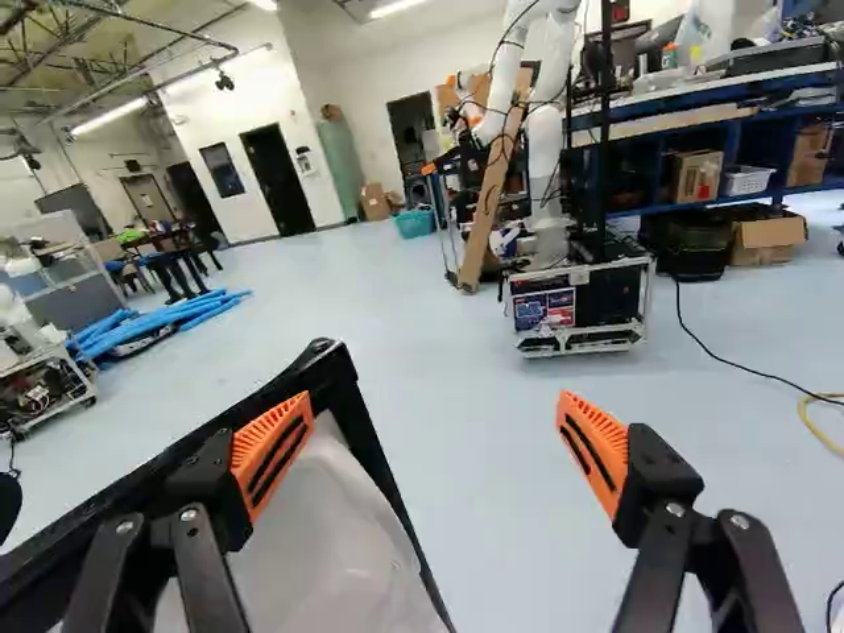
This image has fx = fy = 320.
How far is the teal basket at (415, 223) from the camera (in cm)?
440.7
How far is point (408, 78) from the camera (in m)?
5.563
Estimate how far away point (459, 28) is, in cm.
511.5
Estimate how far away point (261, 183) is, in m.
6.304
